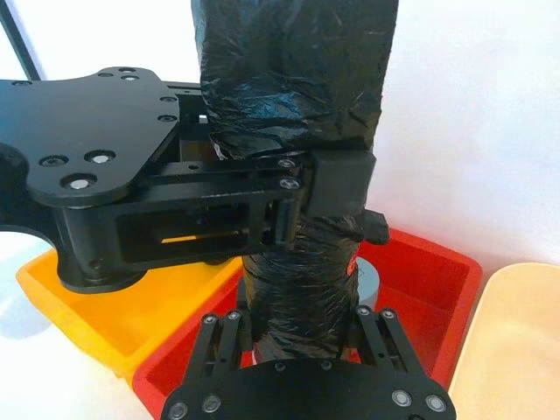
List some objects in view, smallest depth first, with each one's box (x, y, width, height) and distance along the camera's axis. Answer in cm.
gray cylindrical object: [357, 257, 23, 52]; 27.1 cm
yellow plastic bin: [450, 263, 110, 157]; 29.6 cm
red plastic bin: [133, 229, 349, 189]; 33.5 cm
yellow plastic bin: [17, 250, 225, 135]; 34.7 cm

